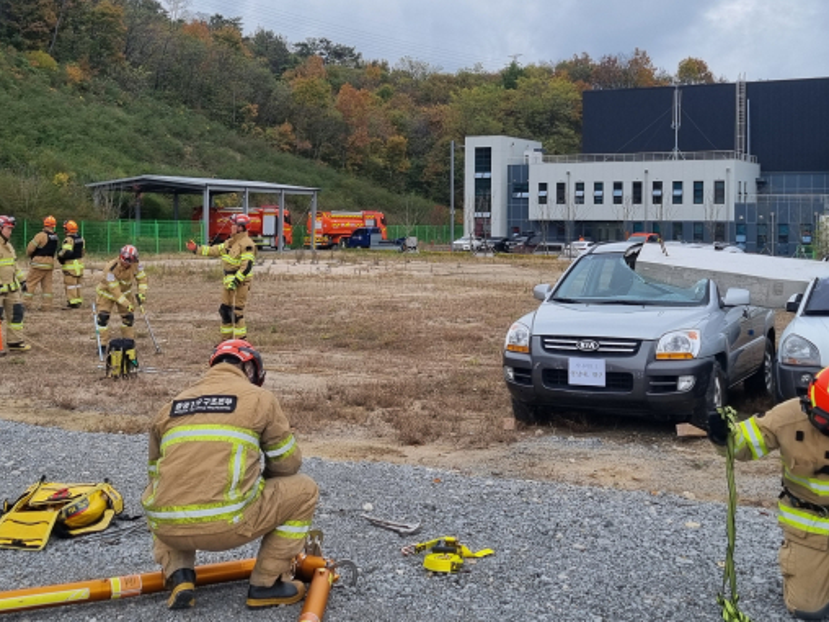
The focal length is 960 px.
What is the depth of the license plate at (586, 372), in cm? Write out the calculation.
Edges: (567, 372), (606, 372)
Actual size ≈ 33.0 cm
Size in pixels = 606 − 567 = 39 px
Distance from the camera = focal length × actual size / size in pixels = 960 × 33.0 / 39 = 812.3 cm
